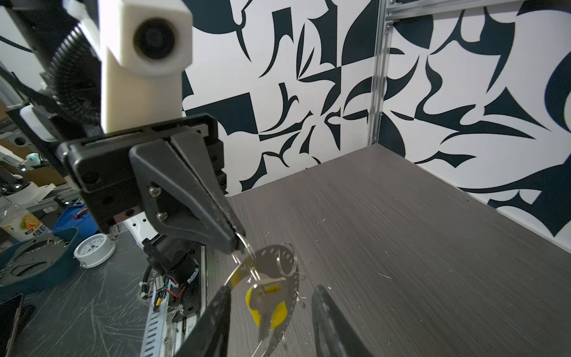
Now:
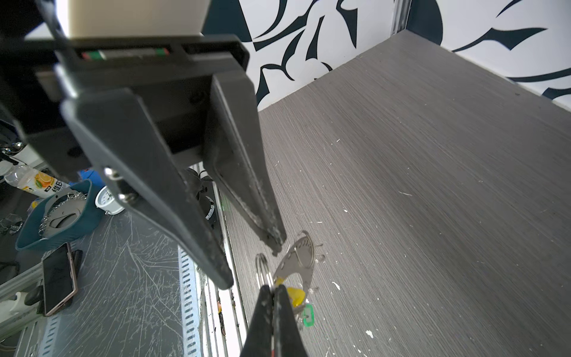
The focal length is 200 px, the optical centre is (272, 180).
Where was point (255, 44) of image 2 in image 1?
[260, 136]
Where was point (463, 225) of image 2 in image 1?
[441, 313]
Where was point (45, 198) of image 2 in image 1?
[21, 241]
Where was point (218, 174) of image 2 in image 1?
moved
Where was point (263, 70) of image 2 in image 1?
[264, 155]
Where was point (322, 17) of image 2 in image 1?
[313, 126]
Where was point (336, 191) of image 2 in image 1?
[321, 267]
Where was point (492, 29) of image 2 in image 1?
[439, 151]
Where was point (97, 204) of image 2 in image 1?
[75, 254]
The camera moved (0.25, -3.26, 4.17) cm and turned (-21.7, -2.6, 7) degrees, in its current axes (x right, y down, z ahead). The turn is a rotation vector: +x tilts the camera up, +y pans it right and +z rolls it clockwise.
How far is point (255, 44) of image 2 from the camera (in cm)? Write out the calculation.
Match in image 1: (260, 136)
Lens distortion: small, but non-square pixels can throw off triangulation
Estimated depth ≈ 57.4 cm
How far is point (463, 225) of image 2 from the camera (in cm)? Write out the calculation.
Match in image 1: (441, 313)
Lens distortion: small, but non-square pixels can throw off triangulation
Estimated depth ≈ 33.9 cm
